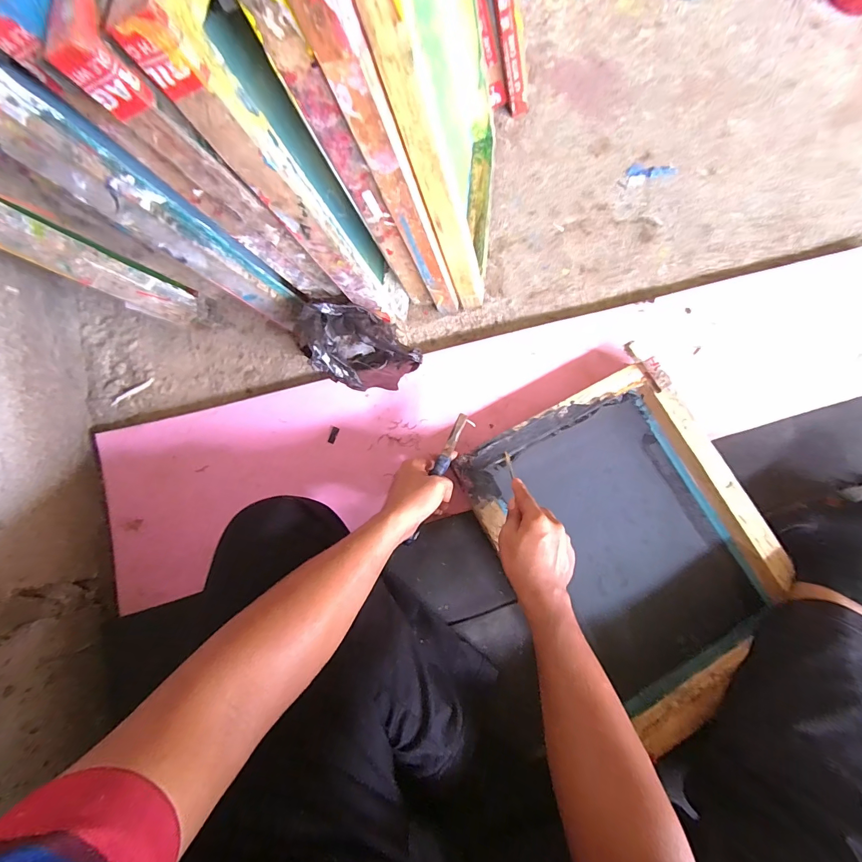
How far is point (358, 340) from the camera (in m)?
0.509
